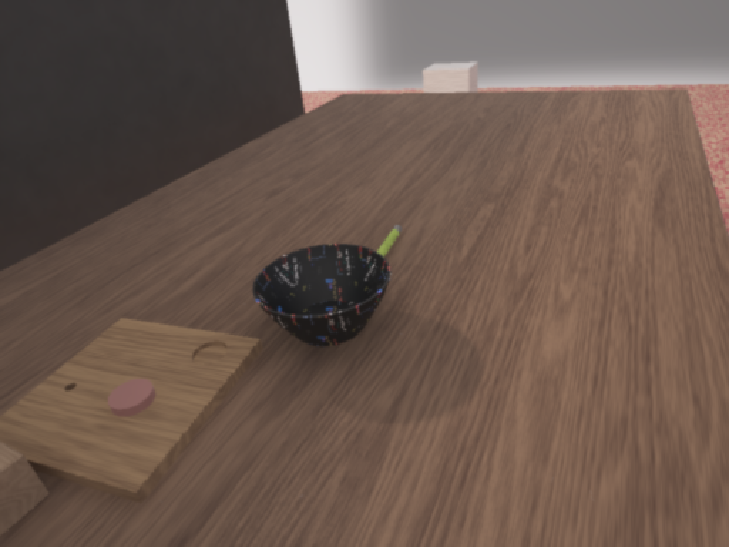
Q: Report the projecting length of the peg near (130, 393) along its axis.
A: 8 mm
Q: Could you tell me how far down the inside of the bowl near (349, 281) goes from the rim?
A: 50 mm
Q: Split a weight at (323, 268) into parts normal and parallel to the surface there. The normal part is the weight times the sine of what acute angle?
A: 28°
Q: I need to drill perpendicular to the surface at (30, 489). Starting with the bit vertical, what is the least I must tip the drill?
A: 90°
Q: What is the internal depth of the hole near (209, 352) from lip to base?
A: 5 mm
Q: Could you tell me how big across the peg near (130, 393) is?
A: 34 mm
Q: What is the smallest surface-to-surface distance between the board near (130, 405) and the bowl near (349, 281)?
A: 22 mm
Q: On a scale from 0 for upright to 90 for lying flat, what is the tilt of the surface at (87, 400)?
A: 90°
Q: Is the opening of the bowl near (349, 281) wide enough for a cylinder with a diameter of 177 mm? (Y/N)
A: N
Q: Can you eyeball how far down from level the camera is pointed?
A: 31°
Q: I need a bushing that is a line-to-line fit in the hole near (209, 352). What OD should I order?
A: 31 mm
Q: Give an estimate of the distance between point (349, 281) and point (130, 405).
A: 226 mm
